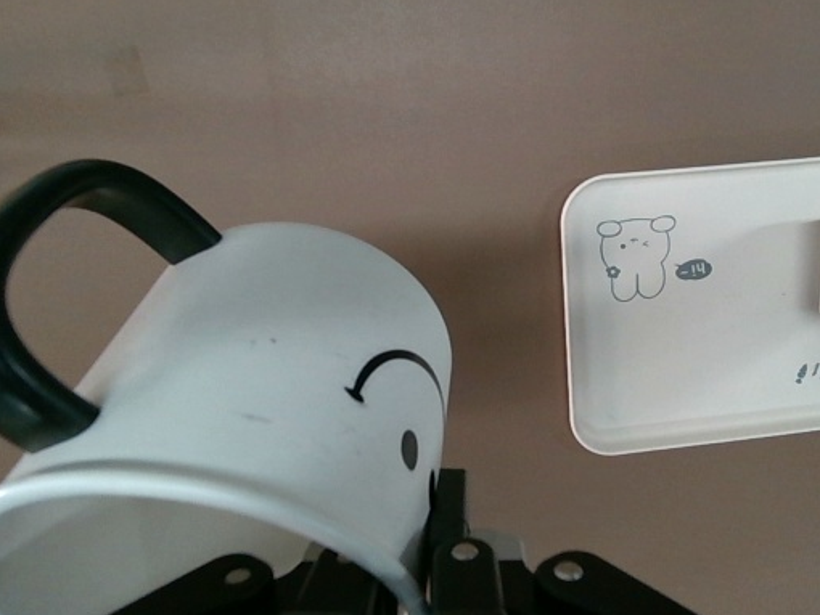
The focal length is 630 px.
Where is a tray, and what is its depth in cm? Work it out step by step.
Location: (701, 342)
Edges: (752, 164), (775, 435)
Size in pixels = √((775 − 752)² + (435 − 164)²) = 272 px
True size ≈ 21.8 cm
Depth = focal length × true size ÷ size in pixels = 630 × 21.8 ÷ 272 = 50.5 cm
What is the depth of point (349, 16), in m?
0.415
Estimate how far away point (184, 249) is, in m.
0.148
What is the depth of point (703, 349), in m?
0.483
